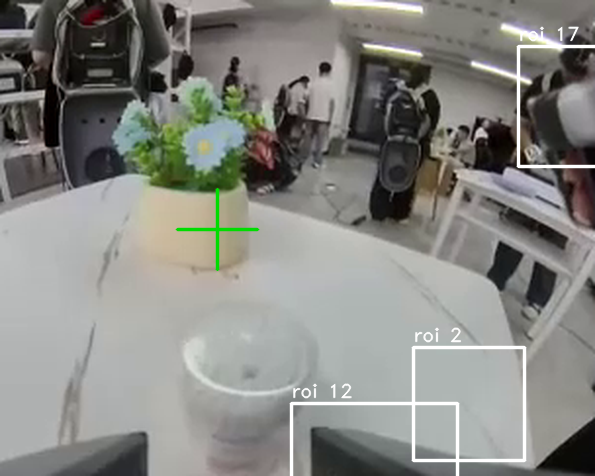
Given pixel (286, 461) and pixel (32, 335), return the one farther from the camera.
pixel (32, 335)
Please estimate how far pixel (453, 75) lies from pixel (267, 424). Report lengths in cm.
721.3
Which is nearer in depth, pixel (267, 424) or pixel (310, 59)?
pixel (267, 424)
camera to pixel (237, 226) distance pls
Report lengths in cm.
29.4
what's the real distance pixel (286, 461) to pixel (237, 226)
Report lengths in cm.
21.8
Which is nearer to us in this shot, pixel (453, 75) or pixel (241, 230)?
pixel (241, 230)
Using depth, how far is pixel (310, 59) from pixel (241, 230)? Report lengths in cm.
568.1
